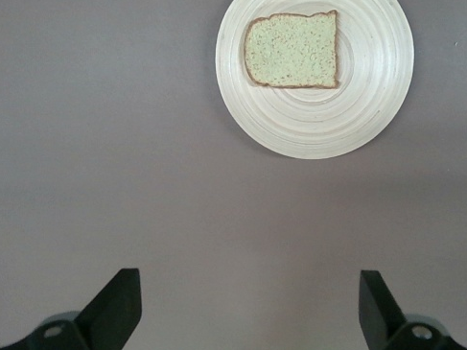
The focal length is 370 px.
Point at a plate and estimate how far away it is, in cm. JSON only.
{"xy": [366, 89], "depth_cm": 58.6}
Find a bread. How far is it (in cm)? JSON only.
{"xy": [292, 49], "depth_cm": 56.8}
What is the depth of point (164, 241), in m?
0.665
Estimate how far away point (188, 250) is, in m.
0.666
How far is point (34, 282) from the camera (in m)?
0.688
